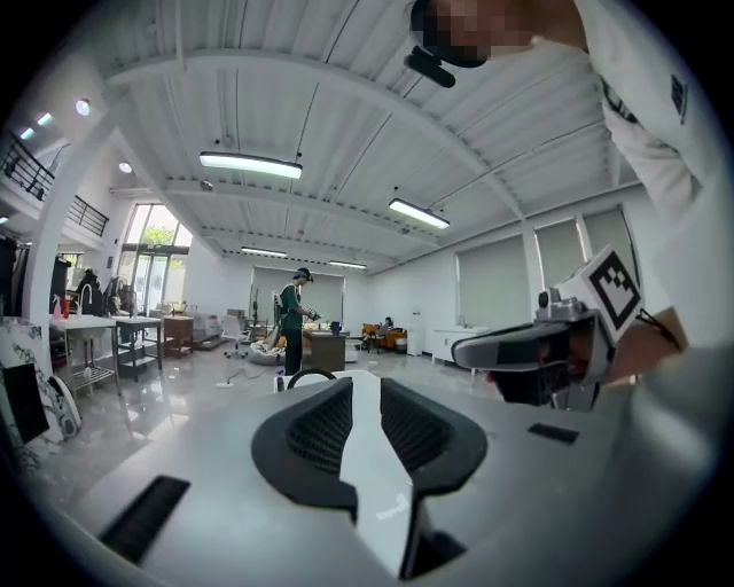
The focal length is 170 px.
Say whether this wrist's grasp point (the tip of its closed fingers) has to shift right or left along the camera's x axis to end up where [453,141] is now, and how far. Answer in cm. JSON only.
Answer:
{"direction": "right", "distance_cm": 89.8}

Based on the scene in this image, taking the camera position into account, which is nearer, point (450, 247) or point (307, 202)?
point (307, 202)

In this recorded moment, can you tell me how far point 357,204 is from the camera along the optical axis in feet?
9.439

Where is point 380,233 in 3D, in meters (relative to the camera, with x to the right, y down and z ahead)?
(0.361, -1.385, 3.961)

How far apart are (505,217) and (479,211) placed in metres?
0.520

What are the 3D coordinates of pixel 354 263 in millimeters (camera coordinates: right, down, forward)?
(-311, -885, 5294)

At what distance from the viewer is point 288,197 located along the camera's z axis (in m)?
2.460

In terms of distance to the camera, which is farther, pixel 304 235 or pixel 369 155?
pixel 304 235

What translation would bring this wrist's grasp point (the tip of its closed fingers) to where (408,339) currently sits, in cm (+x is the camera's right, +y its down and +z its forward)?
(118.7, 126.9, 441.6)

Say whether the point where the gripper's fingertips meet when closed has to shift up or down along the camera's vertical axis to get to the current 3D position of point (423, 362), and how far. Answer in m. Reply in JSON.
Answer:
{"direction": "down", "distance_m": 1.610}

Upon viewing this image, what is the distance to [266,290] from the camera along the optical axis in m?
5.266

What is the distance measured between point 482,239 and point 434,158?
7.615ft

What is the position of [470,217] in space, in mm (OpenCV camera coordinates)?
(2078, -1463, 2927)

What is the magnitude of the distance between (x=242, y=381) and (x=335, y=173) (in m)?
3.290

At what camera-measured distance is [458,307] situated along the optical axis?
375.7 cm

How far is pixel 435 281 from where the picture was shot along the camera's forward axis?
437.0 cm

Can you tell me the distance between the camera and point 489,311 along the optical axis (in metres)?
3.154

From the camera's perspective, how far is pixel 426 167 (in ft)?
6.382

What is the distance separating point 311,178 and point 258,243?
2.691m

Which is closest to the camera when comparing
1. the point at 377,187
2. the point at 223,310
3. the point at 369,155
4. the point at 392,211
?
the point at 369,155

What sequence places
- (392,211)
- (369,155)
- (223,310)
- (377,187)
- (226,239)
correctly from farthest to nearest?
(223,310) → (226,239) → (392,211) → (377,187) → (369,155)

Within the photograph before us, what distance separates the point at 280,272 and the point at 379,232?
12.021ft

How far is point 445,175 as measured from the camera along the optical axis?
6.677 ft

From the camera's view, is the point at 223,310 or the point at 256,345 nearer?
the point at 256,345

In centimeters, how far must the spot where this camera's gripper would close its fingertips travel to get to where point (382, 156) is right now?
244.3

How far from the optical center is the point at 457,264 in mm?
3871

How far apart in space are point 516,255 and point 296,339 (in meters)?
4.181
